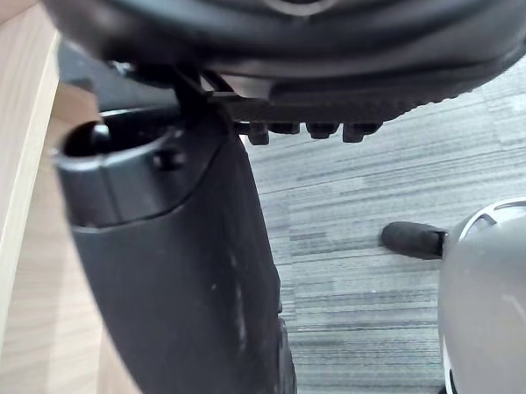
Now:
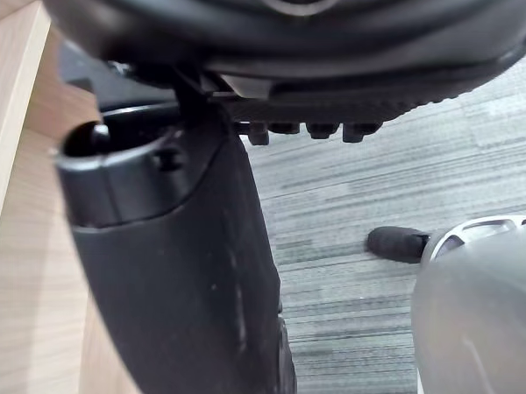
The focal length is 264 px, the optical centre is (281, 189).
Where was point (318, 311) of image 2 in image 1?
[330, 302]
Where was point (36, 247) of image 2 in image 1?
[60, 232]
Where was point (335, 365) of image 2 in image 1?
[346, 356]
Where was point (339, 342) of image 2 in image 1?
[351, 334]
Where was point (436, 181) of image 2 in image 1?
[454, 177]
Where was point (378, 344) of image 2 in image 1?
[389, 337]
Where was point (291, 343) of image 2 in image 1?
[302, 333]
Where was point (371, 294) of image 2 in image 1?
[383, 288]
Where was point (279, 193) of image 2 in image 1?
[293, 185]
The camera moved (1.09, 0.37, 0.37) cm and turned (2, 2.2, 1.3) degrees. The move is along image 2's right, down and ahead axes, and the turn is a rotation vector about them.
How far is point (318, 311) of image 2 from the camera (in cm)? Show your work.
In image 1: (330, 302)
Lens distortion: small
Without the rotation = (330, 302) rotated by (-2, -2.2, -1.3) degrees = (323, 311)
Shift in x = 323 - 318 = 5 px, too small to triangulate
Estimated depth ≈ 56.7 cm
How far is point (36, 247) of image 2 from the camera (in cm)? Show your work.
In image 1: (60, 232)
Lens distortion: small
Without the rotation = (60, 232) rotated by (-2, -2.2, -1.3) degrees = (42, 248)
Shift in x = 42 - 36 = 6 px, too small to triangulate
Estimated depth ≈ 56.6 cm
